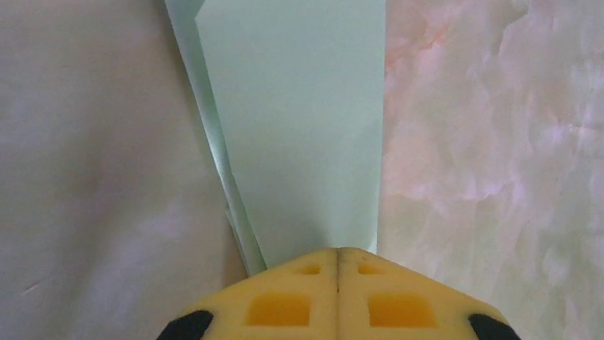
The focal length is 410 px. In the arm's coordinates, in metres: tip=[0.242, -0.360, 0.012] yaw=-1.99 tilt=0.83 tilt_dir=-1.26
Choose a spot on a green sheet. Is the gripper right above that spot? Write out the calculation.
Green sheet: pixel (283, 58)
Going straight down, the gripper lands at: (337, 244)
Gap right in the image ≈ -0.016 m
Gap up in the image ≈ 0.041 m
Image right, in the arm's axes = (cos(yaw), sin(yaw)) = (cos(-1.99), sin(-1.99)) = (-0.407, -0.913)
Image up, in the arm's axes = (-sin(yaw), cos(yaw)) = (0.913, -0.407)
Move = gap right · image right + gap up · image up = -0.016 · (-0.407, -0.913) + 0.041 · (0.913, -0.407) = (0.044, -0.002) m
New position = tip + move = (0.242, -0.360) + (0.044, -0.002) = (0.286, -0.362) m
Distance to move = √(0.044² + (-0.002)²) = 0.044 m
Lined up (within 0.02 m)? 0.044 ≥ 0.02, so no
